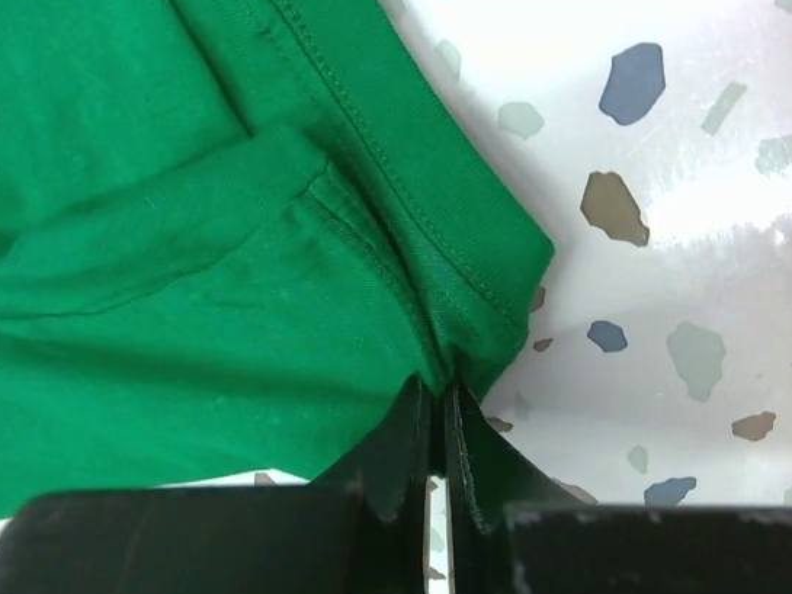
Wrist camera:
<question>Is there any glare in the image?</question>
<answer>Yes, bright light reflects off the white surface on the right side.</answer>
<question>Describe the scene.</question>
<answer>A dark gripper at the bottom of the view is at the edge of a folded green fabric item with stitched seams. The fabric lies on a shiny white surface with a terrazzo-like pattern of grey, blue-grey, brown and pale green flecks.</answer>
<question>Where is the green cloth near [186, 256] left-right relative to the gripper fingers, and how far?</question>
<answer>Left 7 centimeters.</answer>
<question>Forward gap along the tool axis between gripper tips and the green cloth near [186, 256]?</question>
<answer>3 centimeters.</answer>
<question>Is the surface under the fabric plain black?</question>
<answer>No, the surface is white with scattered coloured flecks.</answer>
